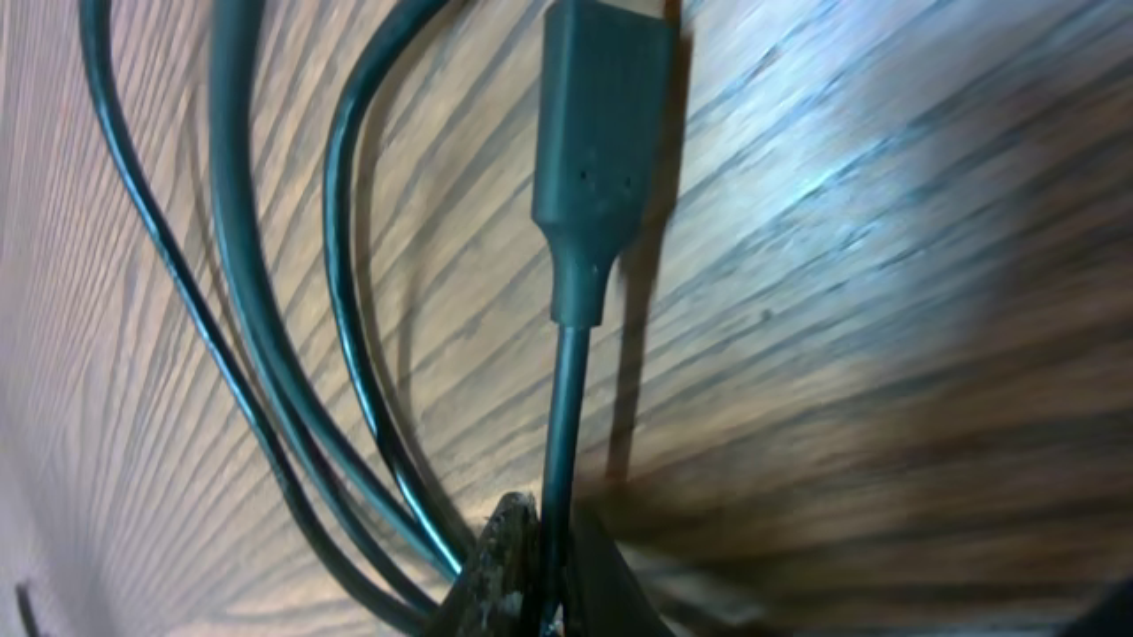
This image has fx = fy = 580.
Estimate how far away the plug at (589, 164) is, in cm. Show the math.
Actual size ~ 1.5 cm
Edge pixels: (536, 160), (653, 169)
Size in the image = sqrt((653 - 536)**2 + (169 - 160)**2) = 117 px
Distance = focal length * actual size / size in the image = 580 * 1.5 / 117 = 7.4 cm
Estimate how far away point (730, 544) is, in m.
0.087
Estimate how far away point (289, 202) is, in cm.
13.0
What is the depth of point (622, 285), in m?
0.086
